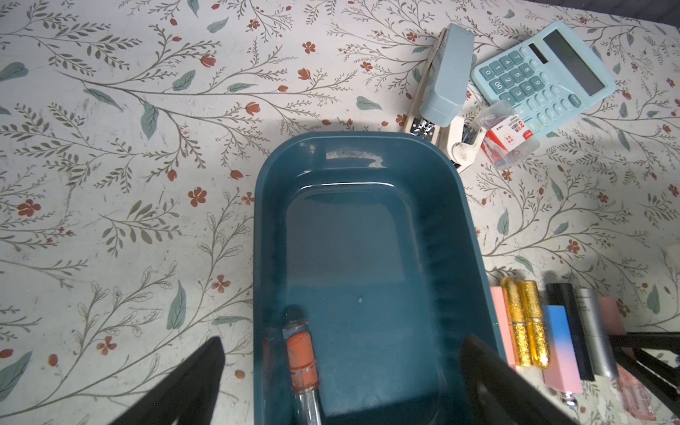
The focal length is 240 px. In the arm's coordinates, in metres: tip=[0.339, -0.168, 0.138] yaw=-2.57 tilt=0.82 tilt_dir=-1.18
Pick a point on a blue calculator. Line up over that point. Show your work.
Blue calculator: at (551, 77)
Spot straight below the gripper: (314, 322)
Gap right in the picture ≈ 0.305 m
Gap up in the picture ≈ 0.278 m
Picture right, in the arm's axes = (cos(yaw), sin(yaw)) = (cos(-2.57), sin(-2.57)) = (-0.841, -0.541)
Picture up, in the arm's axes = (-sin(yaw), cos(yaw)) = (0.541, -0.841)
Move = gap right × picture right + gap up × picture up = 0.305 × (-0.841, -0.541) + 0.278 × (0.541, -0.841) = (-0.106, -0.399) m
Goal = tip + move = (0.339, -0.168) + (-0.106, -0.399) = (0.233, -0.567) m
Length of the move = √((-0.106)² + (-0.399)²) = 0.413 m
Lined up before the move (within 0.02 m)? 0.413 ≥ 0.02, so no
